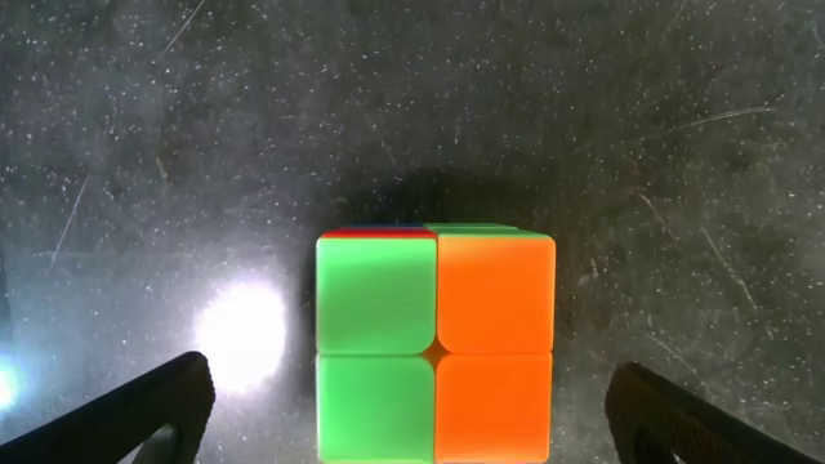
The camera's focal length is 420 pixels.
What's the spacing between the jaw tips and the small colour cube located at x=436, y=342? 1.3 centimetres
